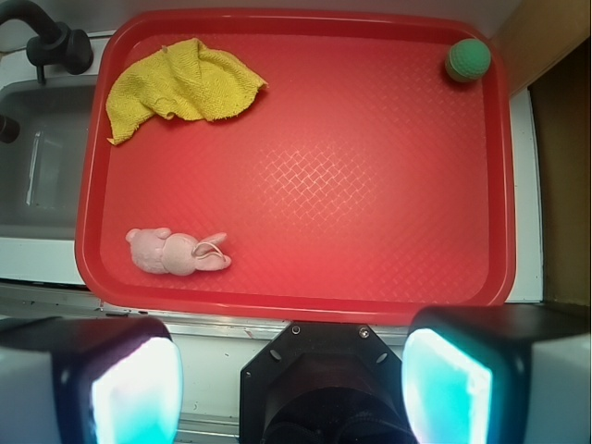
Can the camera see the tray right now? Return a boolean. true
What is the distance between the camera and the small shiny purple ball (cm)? not in view
